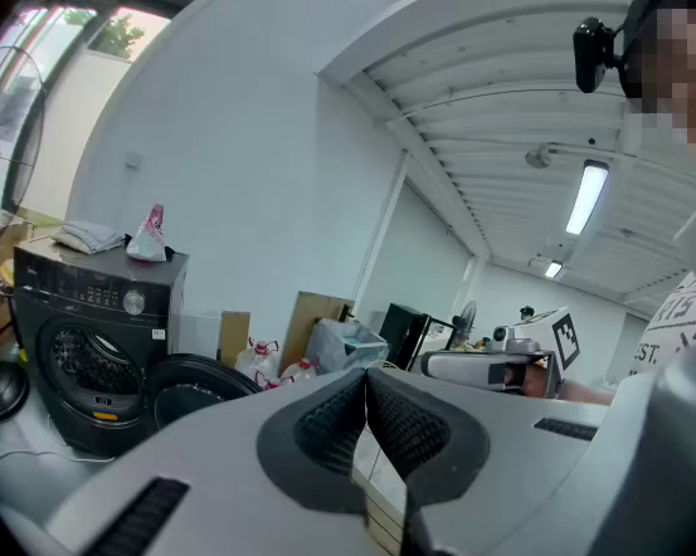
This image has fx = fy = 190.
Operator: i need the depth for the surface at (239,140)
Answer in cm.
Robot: Roughly 95.4 cm.
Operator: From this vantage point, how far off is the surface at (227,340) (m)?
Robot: Roughly 1.208 m.
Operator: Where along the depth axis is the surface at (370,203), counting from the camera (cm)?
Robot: Roughly 172.4 cm.
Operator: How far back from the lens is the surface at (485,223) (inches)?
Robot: Roughly 116.2 in.
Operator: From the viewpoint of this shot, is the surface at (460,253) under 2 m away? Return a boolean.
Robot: False
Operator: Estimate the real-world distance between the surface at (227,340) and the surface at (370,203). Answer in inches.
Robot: Roughly 65.4 in.
